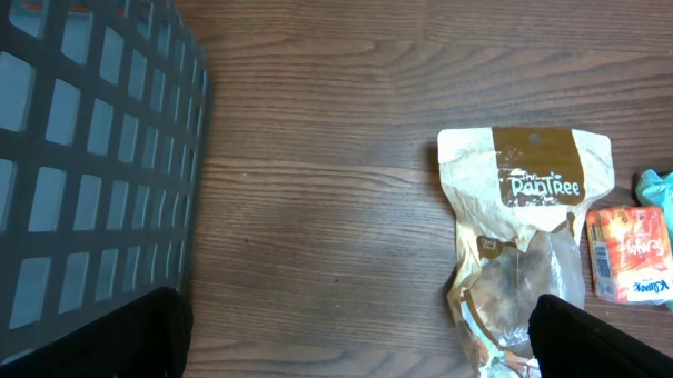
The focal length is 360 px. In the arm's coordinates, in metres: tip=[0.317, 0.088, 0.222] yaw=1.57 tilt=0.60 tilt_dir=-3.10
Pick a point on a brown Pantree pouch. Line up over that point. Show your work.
Brown Pantree pouch: pixel (525, 176)
Going straight down, the gripper lands at: (363, 257)
Error right in the image ≈ 0.123 m
Error up in the image ≈ 0.065 m
Image right, in the arm's axes = (cos(yaw), sin(yaw)) = (cos(1.57), sin(1.57)) = (0.001, 1.000)
Image up, in the arm's axes = (-sin(yaw), cos(yaw)) = (-1.000, 0.001)
Move = error right * image right + error up * image up = 0.123 * (0.001, 1.000) + 0.065 * (-1.000, 0.001) = (-0.065, 0.123) m
Goal = tip + move = (0.317, 0.088) + (-0.065, 0.123) = (0.252, 0.211) m
Length of the move = sqrt((-0.065)^2 + 0.123^2) = 0.139 m
Lined up to begin with (within 0.02 m)? 0.139 >= 0.02, so no
